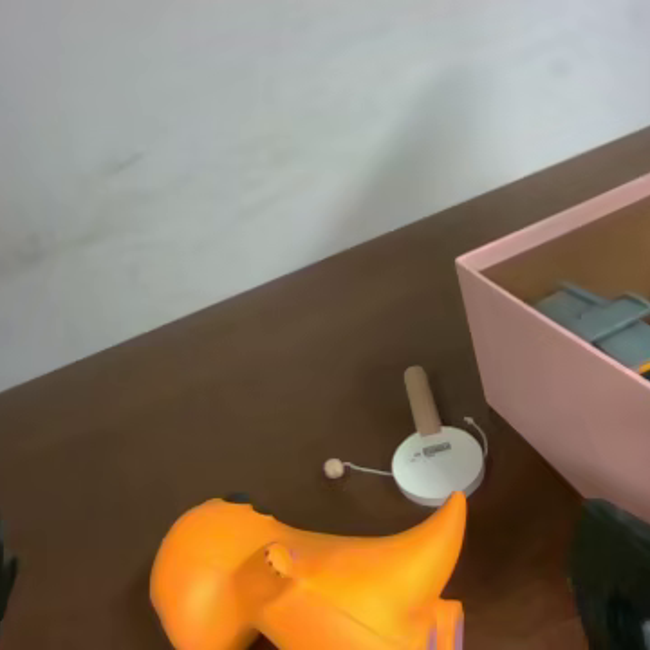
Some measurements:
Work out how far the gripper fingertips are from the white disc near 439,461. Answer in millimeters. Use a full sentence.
The separation between the fingertips and the white disc near 439,461 measures 245 millimeters.
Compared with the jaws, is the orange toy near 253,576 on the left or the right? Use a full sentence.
With the gripper as reference, the orange toy near 253,576 sits to the left.
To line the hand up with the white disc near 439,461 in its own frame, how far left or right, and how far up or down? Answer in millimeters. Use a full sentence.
The gripper should go 80 millimeters to the right and 137 millimeters down.
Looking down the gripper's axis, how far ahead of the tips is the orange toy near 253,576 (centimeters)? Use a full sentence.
Depth-wise, along the approach, the orange toy near 253,576 lies in front of the fingers by 9.7 centimeters.
